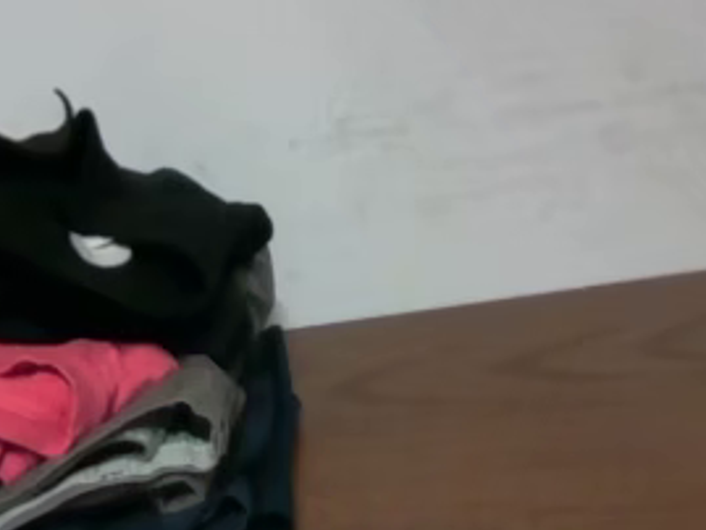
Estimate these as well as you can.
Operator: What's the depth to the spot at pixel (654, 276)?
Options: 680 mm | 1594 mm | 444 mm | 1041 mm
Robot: 680 mm
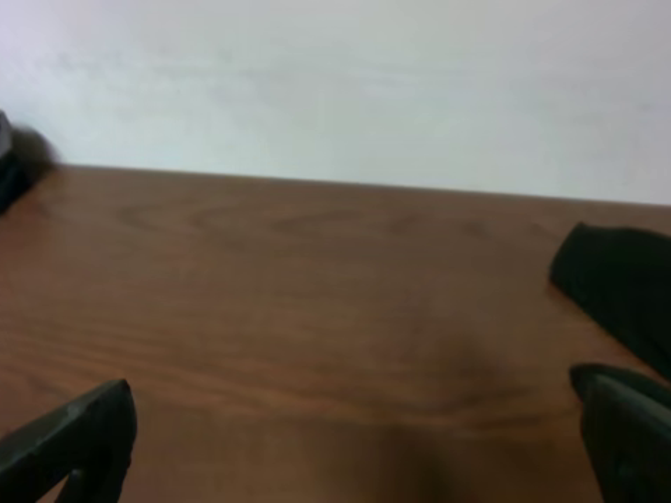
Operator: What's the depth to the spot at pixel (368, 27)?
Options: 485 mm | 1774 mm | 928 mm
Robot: 485 mm
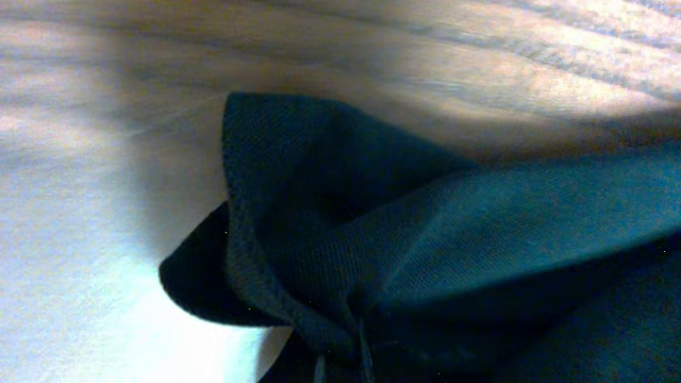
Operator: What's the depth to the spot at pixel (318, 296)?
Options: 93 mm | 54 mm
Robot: 93 mm
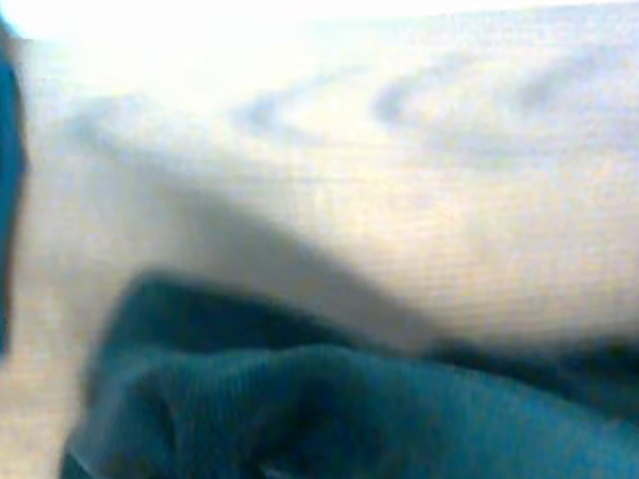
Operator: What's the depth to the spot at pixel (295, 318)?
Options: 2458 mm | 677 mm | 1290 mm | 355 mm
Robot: 355 mm
